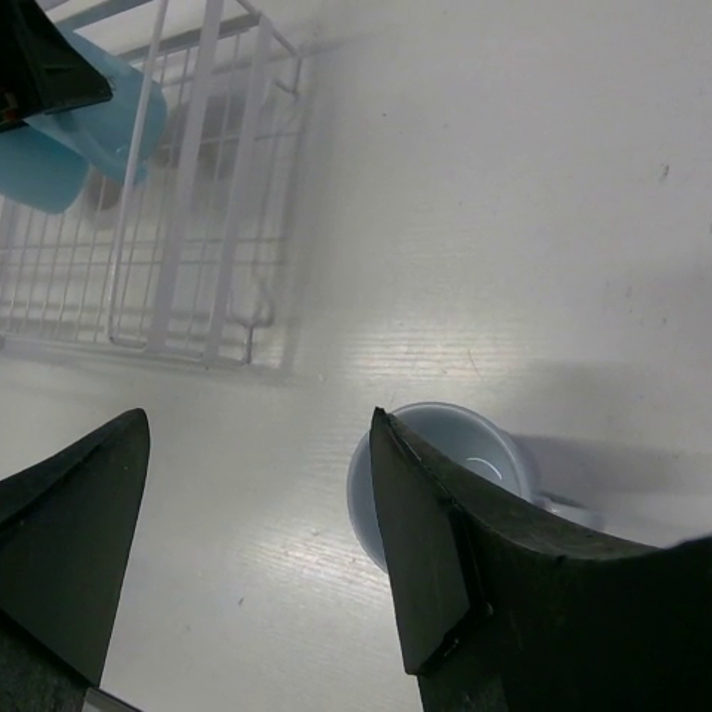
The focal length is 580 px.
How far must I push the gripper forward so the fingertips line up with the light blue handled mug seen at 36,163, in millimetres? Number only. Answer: 357
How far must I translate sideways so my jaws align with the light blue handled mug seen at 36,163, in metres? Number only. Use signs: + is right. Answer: -0.204
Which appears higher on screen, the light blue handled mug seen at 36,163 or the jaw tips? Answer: the light blue handled mug seen at 36,163
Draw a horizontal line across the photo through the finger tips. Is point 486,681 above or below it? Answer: below
